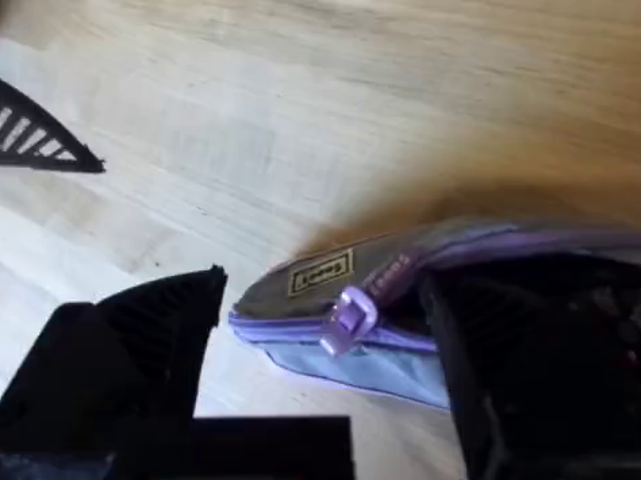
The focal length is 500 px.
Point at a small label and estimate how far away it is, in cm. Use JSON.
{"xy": [334, 268], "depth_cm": 25.5}
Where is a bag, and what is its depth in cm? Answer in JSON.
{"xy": [331, 322], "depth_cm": 20.8}
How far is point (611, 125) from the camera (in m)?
0.26
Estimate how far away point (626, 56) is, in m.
0.26
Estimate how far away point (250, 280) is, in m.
0.34
